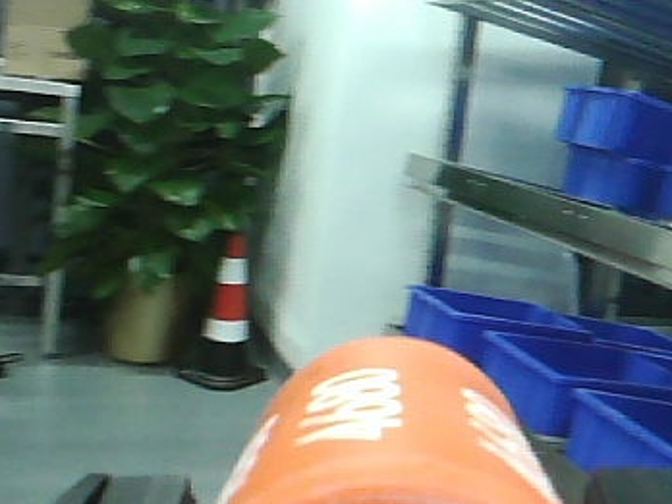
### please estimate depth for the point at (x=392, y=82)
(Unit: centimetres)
~320.3 centimetres

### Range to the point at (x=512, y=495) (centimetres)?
~8.7 centimetres

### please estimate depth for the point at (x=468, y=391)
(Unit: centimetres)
~12.0 centimetres

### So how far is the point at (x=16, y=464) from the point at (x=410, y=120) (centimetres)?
~166.9 centimetres

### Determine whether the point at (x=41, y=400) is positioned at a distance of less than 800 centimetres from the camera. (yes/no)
yes

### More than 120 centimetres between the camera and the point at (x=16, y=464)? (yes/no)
yes

